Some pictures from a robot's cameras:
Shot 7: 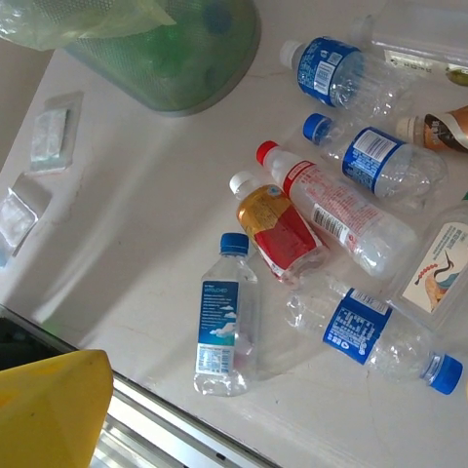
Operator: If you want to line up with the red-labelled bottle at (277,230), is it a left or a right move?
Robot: Left
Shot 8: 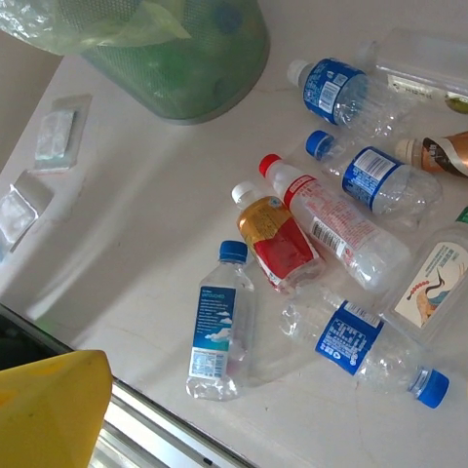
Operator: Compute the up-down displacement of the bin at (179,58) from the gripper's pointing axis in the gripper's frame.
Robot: Up: 2.2 inches
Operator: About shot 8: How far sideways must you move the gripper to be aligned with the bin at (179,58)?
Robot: Left: 4.7 inches
